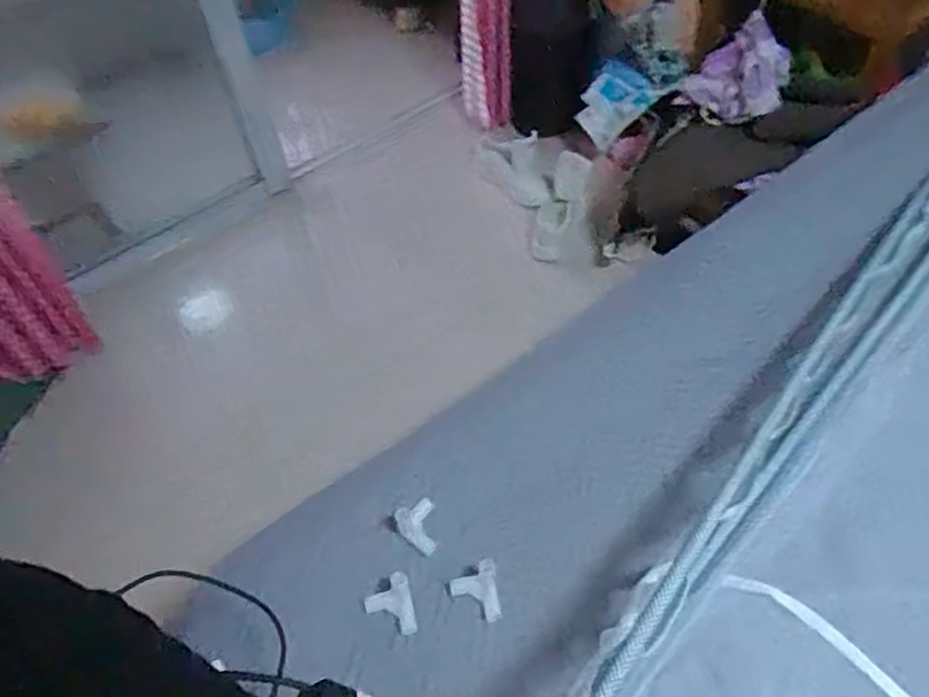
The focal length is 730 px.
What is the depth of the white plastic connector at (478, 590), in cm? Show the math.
Edges: (486, 558), (486, 622)
Physical size ≈ 7.3 cm
Size in pixels = 622 - 558 = 64 px
Distance from the camera = focal length * physical size / size in pixels = 730 * 7.3 / 64 = 83.3 cm
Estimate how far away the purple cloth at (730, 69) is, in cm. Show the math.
Edges: (679, 99), (766, 18)
Physical size ≈ 26.1 cm
Size in pixels = sqrt((766 - 679)^2 + (99 - 18)^2) = 119 px
Distance from the camera = focal length * physical size / size in pixels = 730 * 26.1 / 119 = 160.1 cm
